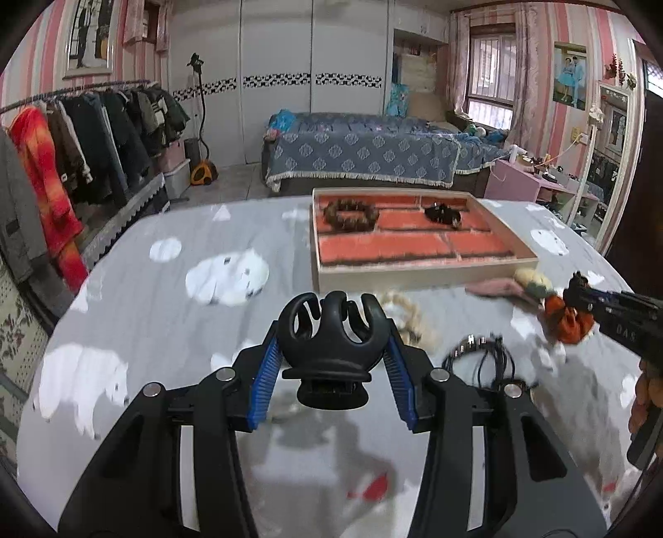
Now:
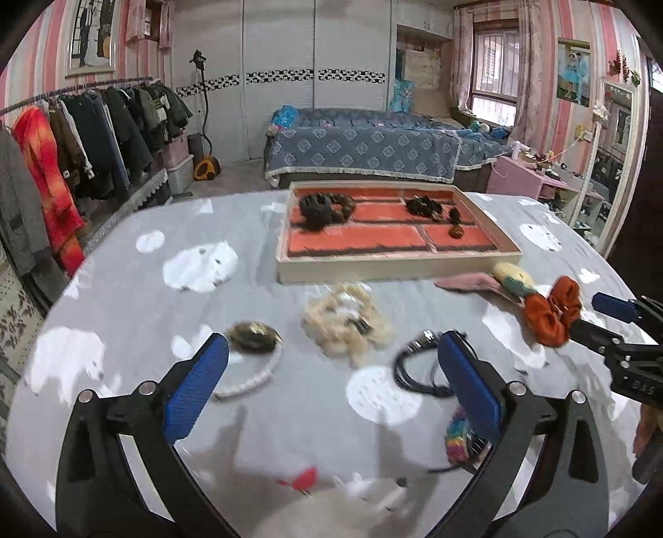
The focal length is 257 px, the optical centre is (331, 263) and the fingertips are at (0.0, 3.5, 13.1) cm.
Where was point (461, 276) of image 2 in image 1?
[488, 282]
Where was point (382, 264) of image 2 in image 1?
[416, 273]
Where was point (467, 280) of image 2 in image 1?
[495, 286]
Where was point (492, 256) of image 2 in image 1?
[514, 263]
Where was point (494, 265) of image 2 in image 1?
[516, 271]
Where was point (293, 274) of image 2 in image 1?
[333, 284]
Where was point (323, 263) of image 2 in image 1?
[362, 272]
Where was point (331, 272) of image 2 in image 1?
[368, 281]
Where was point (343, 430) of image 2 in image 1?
[406, 434]
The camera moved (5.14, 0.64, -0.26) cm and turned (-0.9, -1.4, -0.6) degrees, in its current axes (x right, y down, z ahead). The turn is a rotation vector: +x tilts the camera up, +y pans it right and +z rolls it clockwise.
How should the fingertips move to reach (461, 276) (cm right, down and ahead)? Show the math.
In image 1: (488, 282)
Lens distortion: too large to triangulate
Depth by eye ≈ 28.0 cm
Right of the camera ≈ 15.7 cm
Down from the camera ≈ 1.5 cm
From the fingertips = (right, down, depth) − fingertips = (15.7, 1.5, 28.0) − (0.0, 3.5, 13.1) = (15.7, -2.0, 14.9) cm
If I closed now, would that point be between the fingertips? no
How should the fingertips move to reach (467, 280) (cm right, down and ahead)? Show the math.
In image 1: (495, 286)
Lens distortion: too large to triangulate
Depth by eye ≈ 27.2 cm
Right of the camera ≈ 16.1 cm
Down from the camera ≈ 2.0 cm
From the fingertips = (right, down, depth) − fingertips = (16.1, 2.0, 27.2) − (0.0, 3.5, 13.1) = (16.1, -1.5, 14.1) cm
If I closed now, would that point be between the fingertips? no
